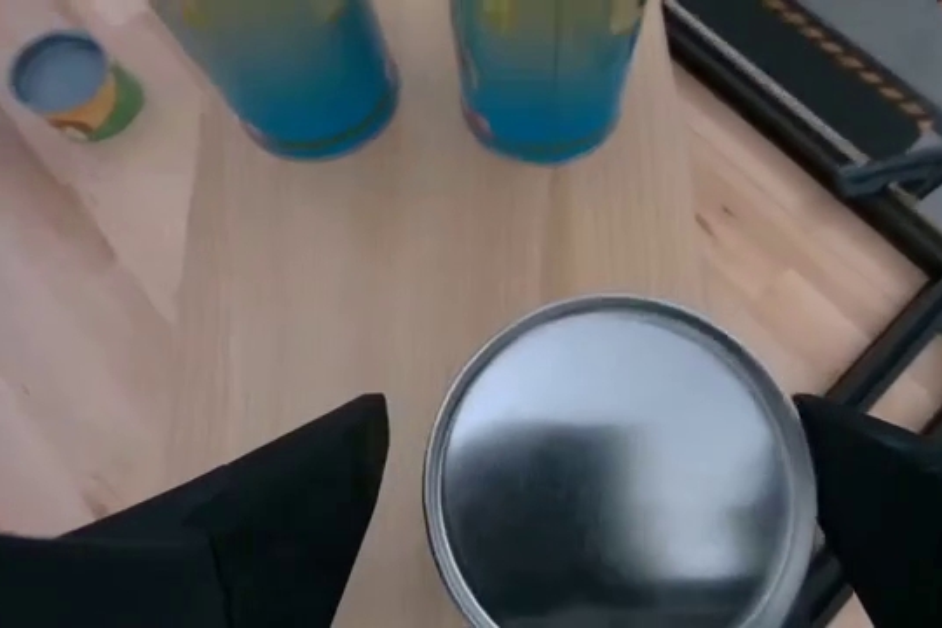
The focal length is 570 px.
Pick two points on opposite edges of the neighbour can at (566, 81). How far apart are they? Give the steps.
Actual size ≈ 5.7 cm
Endpoints: (461, 81), (623, 81)
Size in the image = 623 - 461 = 162 px
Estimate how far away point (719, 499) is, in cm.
10.0
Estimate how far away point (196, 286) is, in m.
0.211
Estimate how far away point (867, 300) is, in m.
0.371
